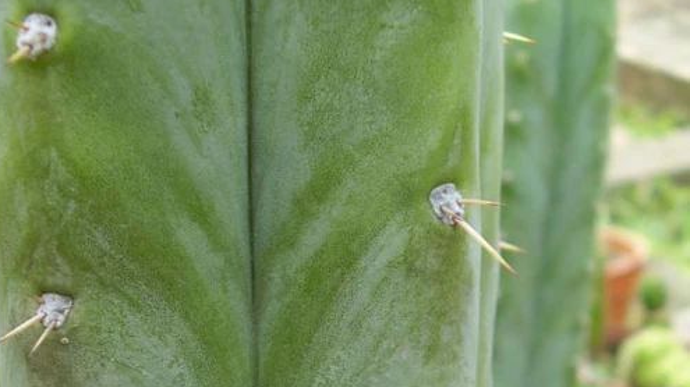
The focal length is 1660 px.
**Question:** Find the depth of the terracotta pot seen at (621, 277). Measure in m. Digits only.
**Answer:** 1.54

